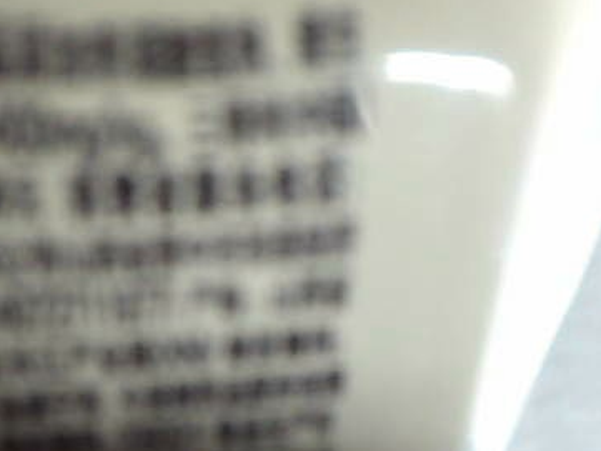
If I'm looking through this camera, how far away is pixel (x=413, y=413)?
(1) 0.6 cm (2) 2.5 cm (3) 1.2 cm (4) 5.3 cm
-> 4
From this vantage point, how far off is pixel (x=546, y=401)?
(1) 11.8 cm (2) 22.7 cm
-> 2
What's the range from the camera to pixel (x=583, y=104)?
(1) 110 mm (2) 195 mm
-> 2
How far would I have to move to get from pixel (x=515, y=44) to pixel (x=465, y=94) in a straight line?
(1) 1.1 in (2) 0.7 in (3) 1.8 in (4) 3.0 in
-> 2
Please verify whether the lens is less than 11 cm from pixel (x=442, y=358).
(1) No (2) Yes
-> 2
